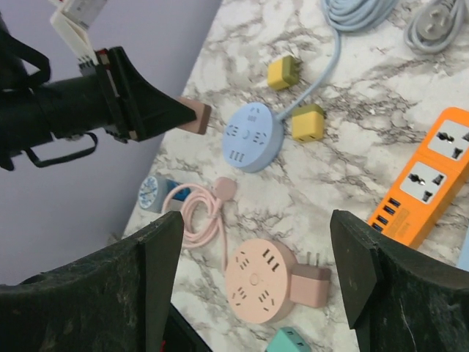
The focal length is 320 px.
Comparing the yellow plug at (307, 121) and the round blue power strip, the physically smaller object is the yellow plug.
For the yellow plug to be centred across the width of the image, it must move to the left.
From the round blue power strip at (253, 137), the spot where the yellow plug at (307, 121) is lies, in the camera's frame, 8 centimeters to the right, 1 centimeter up and 6 centimeters back.
